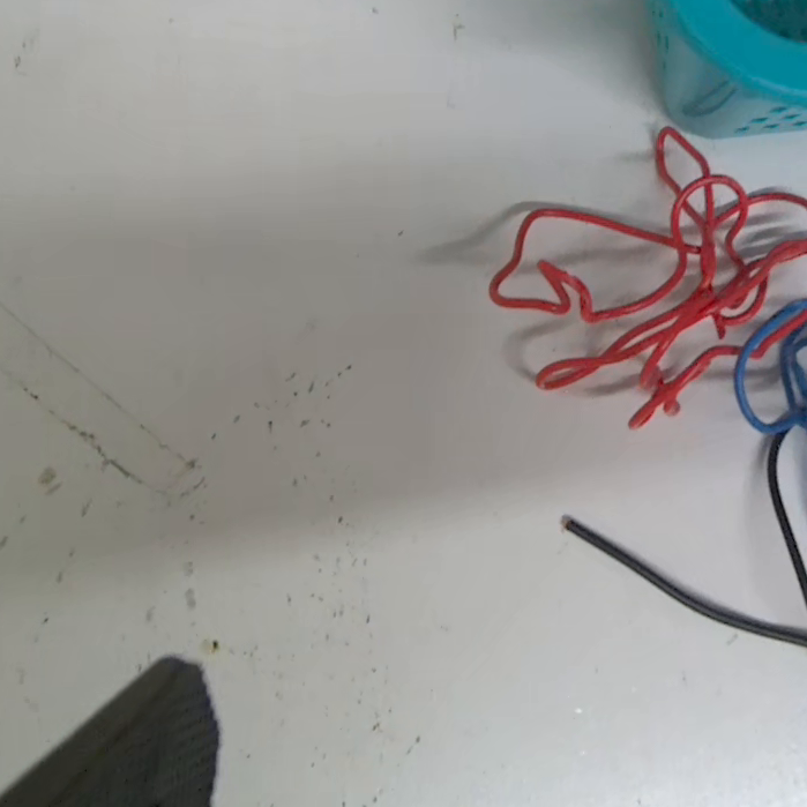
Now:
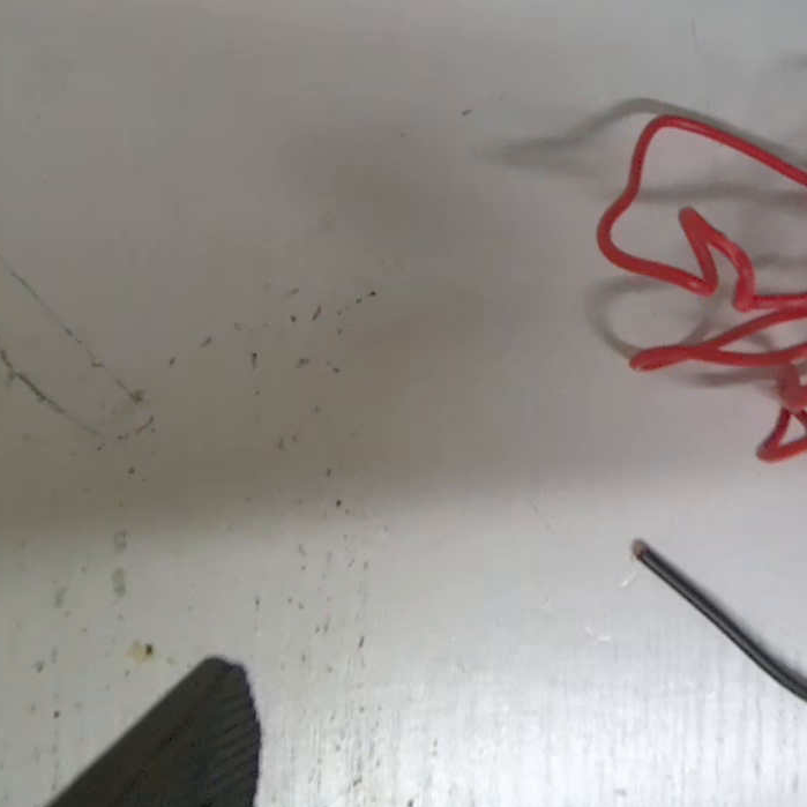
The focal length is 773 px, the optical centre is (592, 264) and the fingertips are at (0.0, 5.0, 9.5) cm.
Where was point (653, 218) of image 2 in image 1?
[530, 277]
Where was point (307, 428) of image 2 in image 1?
[313, 468]
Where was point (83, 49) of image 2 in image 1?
[138, 238]
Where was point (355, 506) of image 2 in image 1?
[352, 520]
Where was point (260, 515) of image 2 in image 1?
[284, 536]
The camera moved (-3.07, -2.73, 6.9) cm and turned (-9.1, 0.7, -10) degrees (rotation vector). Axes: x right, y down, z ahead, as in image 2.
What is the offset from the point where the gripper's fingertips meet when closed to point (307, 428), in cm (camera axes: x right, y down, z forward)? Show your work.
Match in image 1: (313, 468)
Lens distortion: small
Without the rotation = (313, 468) rotated by (9.1, -0.7, 10) degrees = (289, 291)
Shift in y = 291 − 428 = -137 px
Pixels from centre = 291 − 264 = 27 px
Depth = (focal length × move down − pixels from centre × move ahead) / shift = (773 × (-2.73) − 27 × 6.9) / (-137) = (-2110.29 − 186.3) / (-137) = -2296.59 / (-137) = 16.8 cm
Right of the camera ≈ -6.2 cm
Down from the camera ≈ 3.3 cm
Offset = (right, down, depth) − fingertips = (-6.2, 3.3, 16.8) − (0.0, 5.0, 9.5) = (-6.2, -1.7, 7.3) cm
Between the fingers? no
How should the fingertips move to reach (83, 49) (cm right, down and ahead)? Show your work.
Match in image 1: (138, 238)
Lens distortion: small
Without the rotation = (138, 238) rotated by (9.1, -0.7, 10) degrees = (136, 30)
Shift in x = 136 − 83 = 53 px
Pixels from centre = 136 − 592 = -456 px
Depth = (focal length × move right − pixels from centre × move ahead) / shift = (773 × (-3.07) − (-456) × 6.9) / 53 = (-2373.11 − (-3146.4)) / 53 = 773.29 / 53 = 14.6 cm
Right of the camera ≈ -9.6 cm
Down from the camera ≈ -3.8 cm
Offset = (right, down, depth) − fingertips = (-9.6, -3.8, 14.6) − (0.0, 5.0, 9.5) = (-9.6, -8.8, 5.1) cm
Between the fingers? no
